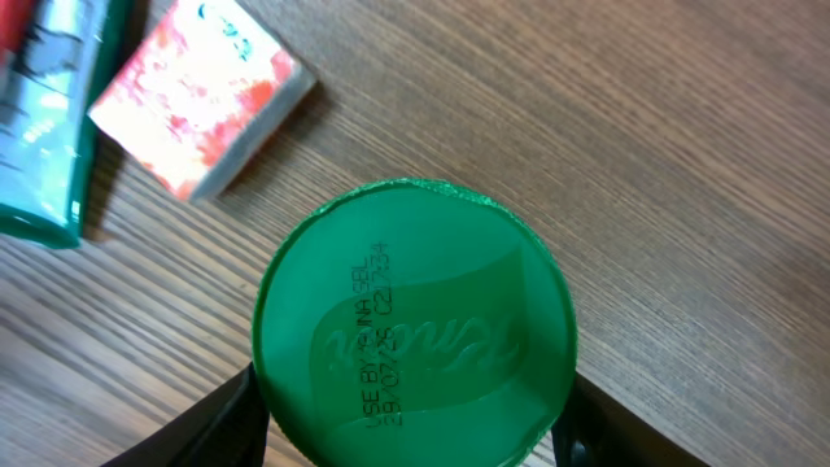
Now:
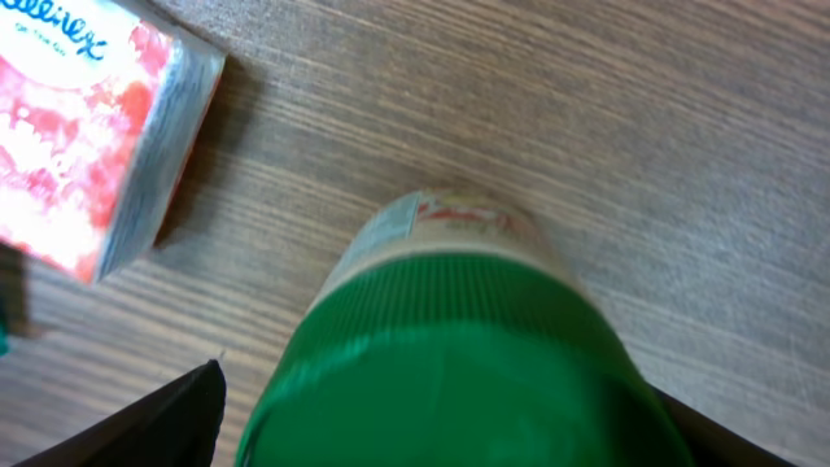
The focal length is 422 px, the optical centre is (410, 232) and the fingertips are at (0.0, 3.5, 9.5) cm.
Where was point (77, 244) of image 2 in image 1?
[186, 173]
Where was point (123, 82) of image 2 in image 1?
[258, 79]
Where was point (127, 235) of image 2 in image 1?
[217, 177]
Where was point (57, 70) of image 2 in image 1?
[220, 62]
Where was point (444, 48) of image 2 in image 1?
[456, 111]
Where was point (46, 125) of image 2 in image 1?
[198, 92]
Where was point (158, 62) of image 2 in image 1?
[284, 74]
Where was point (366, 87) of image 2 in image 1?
[401, 122]
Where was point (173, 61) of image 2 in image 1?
[292, 75]
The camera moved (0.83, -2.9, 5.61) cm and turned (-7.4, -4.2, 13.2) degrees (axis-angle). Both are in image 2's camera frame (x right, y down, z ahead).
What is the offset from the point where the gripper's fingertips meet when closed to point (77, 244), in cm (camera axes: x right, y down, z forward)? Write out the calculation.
In image 1: (186, 173)
Lens distortion: small
Without the rotation = (186, 173) rotated by (7.4, 4.2, -13.2) degrees = (207, 169)
Parallax in x = 207 - 77 = 130 px
Pixels from centre = 207 - 410 = -203 px
Depth = (focal length · move right - pixels from centre · move ahead) / parallax = (422 · 0.83 - (-203) · 5.61) / 130 = (350.26 - (-1138.83)) / 130 = 1489.09 / 130 = 11.5 cm
Right of the camera = (x - centre x) · depth / focal length = (77 - 410) · 11.5 / 422 = -9.1 cm
Down from the camera = (y - centre y) · depth / focal length = (244 - 232) · 11.5 / 422 = 0.3 cm
Offset = (right, down, depth) - fingertips = (-9.1, 0.3, 11.5) - (0.0, 3.5, 9.5) = (-9.1, -3.2, 2.0) cm
Would the fingertips close on that exact spot? no
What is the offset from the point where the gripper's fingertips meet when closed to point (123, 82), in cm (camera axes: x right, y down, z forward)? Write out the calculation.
In image 1: (258, 79)
Lens distortion: small
Without the rotation = (258, 79) rotated by (7.4, 4.2, -13.2) degrees = (247, 57)
Parallax in x = 247 - 123 = 124 px
Pixels from centre = 247 - 410 = -163 px
Depth = (focal length · move right - pixels from centre · move ahead) / parallax = (422 · 0.83 - (-163) · 5.61) / 124 = (350.26 - (-914.43)) / 124 = 1264.69 / 124 = 10.2 cm
Right of the camera = (x - centre x) · depth / focal length = (123 - 410) · 10.2 / 422 = -6.9 cm
Down from the camera = (y - centre y) · depth / focal length = (82 - 232) · 10.2 / 422 = -3.6 cm
Offset = (right, down, depth) - fingertips = (-6.9, -3.6, 10.2) - (0.0, 3.5, 9.5) = (-6.9, -7.1, 0.7) cm
Would the fingertips close on that exact spot? no
